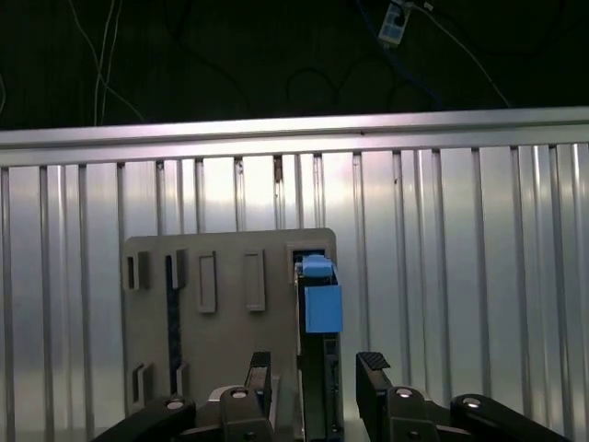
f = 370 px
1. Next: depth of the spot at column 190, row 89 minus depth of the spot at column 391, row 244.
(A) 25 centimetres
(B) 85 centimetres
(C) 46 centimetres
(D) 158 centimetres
B
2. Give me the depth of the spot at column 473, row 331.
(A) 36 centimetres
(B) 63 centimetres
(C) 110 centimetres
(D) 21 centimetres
A
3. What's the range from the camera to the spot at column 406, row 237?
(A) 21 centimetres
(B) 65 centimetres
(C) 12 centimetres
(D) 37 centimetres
D
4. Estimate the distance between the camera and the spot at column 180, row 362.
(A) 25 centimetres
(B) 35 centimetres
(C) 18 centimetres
B
